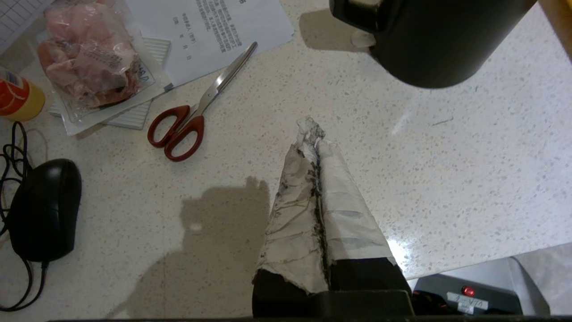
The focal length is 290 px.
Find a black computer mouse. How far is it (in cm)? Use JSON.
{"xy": [42, 210], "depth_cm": 32.0}
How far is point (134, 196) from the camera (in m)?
0.349
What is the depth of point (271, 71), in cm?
37.0
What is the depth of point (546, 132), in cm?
31.6
